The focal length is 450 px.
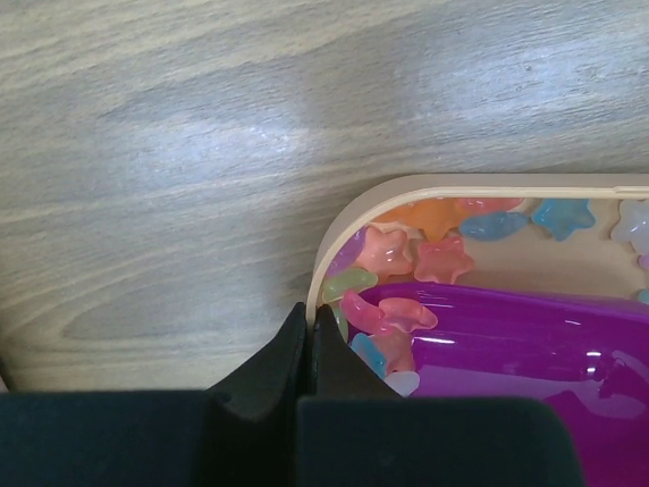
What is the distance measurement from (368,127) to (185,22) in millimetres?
69

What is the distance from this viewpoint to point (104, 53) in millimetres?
151

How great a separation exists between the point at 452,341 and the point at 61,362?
15.8 cm

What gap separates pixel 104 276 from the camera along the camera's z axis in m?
0.172

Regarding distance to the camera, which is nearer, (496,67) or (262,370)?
(262,370)

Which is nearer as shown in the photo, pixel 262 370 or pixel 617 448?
pixel 262 370

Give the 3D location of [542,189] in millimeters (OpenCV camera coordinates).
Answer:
(73, -18, 147)

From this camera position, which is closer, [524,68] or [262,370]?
[262,370]

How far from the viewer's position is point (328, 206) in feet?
0.534

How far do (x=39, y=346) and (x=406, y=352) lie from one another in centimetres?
14.9

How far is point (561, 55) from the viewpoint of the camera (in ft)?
0.482

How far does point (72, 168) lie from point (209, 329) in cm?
7.8

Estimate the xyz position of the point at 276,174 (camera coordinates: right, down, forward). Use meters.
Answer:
(-0.017, -0.025, 0.160)

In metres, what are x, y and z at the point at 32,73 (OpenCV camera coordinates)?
(-0.099, -0.058, 0.153)

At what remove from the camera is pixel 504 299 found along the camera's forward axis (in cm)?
15.7

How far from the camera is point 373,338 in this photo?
0.533ft

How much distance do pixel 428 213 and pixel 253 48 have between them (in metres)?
0.081

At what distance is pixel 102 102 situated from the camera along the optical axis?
0.508 ft

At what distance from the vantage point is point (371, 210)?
143 mm

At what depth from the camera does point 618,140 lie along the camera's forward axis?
154 mm
